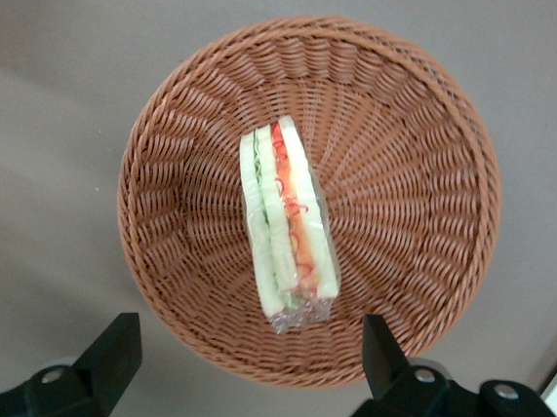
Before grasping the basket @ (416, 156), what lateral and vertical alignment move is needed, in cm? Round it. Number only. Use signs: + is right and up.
13, 6
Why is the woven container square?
It isn't square; the woven container is round.
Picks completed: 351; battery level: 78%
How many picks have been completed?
351 picks have been completed.
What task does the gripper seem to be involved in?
It seems to be picking up or placing a wrapped item of food in a container.
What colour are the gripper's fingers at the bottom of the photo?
The gripper's fingers are black.
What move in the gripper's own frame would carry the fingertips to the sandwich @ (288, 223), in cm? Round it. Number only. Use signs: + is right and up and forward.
2, 2, 8
